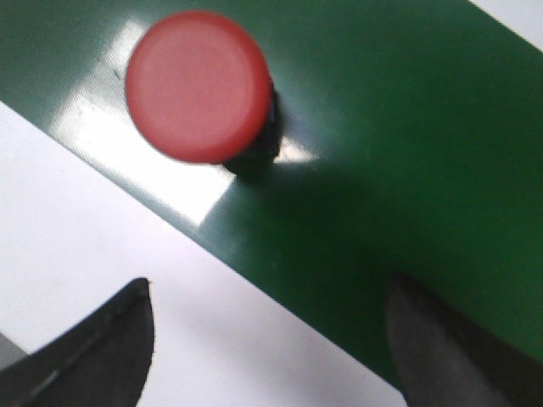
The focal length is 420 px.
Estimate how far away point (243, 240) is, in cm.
18.4
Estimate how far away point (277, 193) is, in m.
0.182
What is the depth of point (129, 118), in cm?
18.7
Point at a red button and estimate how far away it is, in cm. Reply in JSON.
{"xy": [198, 84], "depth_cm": 8.5}
